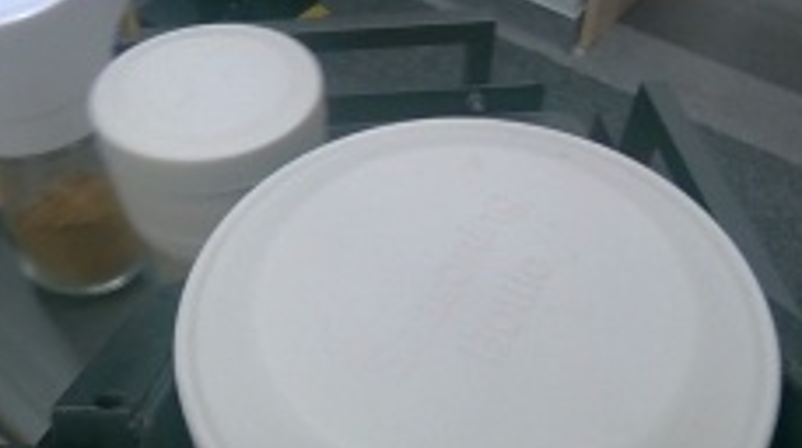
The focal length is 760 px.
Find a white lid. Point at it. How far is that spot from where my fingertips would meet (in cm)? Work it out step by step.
Where the fingertips would meet: at (440, 317), depth ≈ 11.2 cm
White lid: at (474, 362), depth ≈ 7.2 cm
Ahead = object depth - fingertip depth = 7.2 - 11.2 = -4.0 cm
Right of the fingertips ≈ 0.0 cm
Down from the fingertips ≈ 0.2 cm
Straight-line distance = √(ahead² + right² + down²) = √((-4.0)² + 0.0² + 0.2²) = 4.0 cm
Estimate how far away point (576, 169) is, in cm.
9.0
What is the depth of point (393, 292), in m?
0.078
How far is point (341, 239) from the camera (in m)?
0.083
